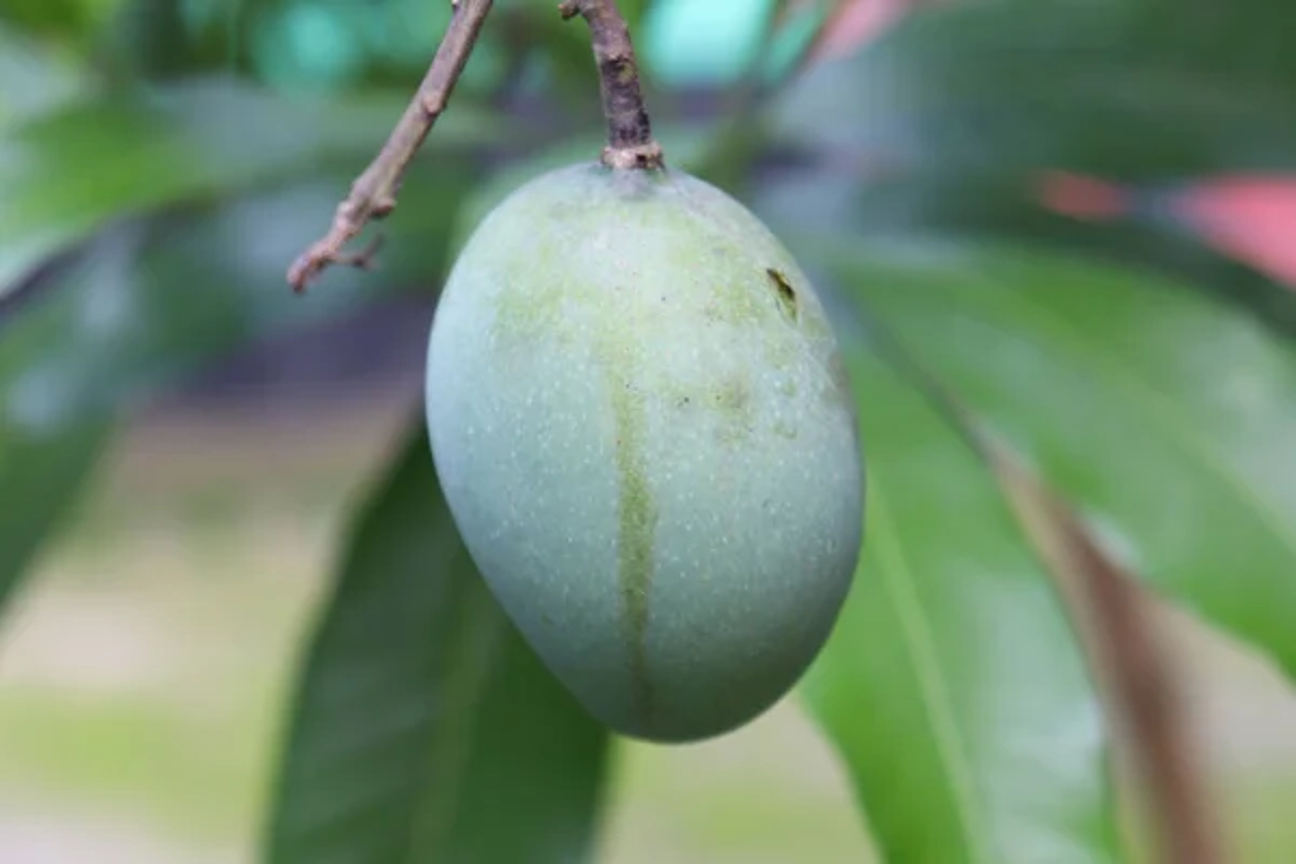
> Teleop here, how wide is the unripe mango @ (646, 446) so I can set the jaws?
A) 2.8 in B) 1.4 in
A
> Could you tell me how long the unripe mango @ (646, 446) is in the real world?
A) 8.5 in B) 18.3 in C) 3.9 in
C
